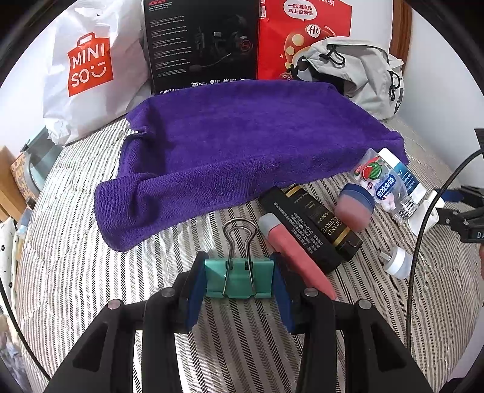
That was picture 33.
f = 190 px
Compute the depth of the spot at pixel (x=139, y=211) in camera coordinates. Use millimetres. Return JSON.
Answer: {"answer_mm": 120}
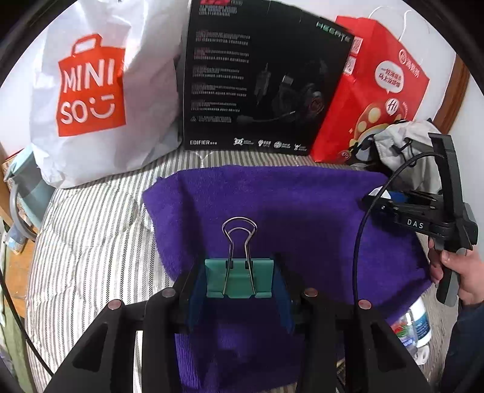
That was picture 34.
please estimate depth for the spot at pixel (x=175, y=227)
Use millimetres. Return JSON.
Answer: {"answer_mm": 150}
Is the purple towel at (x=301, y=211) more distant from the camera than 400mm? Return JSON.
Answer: {"answer": false}
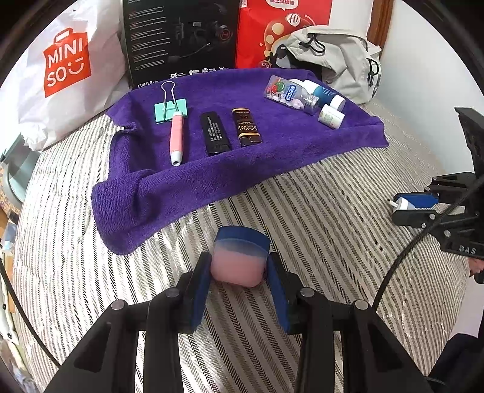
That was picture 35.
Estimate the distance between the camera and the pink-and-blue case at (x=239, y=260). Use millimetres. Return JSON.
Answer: {"answer_mm": 109}
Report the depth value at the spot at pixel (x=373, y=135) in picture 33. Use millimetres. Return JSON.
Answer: {"answer_mm": 212}
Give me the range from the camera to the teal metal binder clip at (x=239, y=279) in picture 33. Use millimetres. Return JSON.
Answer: {"answer_mm": 104}
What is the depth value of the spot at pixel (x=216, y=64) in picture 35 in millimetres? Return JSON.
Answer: {"answer_mm": 286}
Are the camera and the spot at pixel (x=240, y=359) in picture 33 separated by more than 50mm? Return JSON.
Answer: {"answer": true}
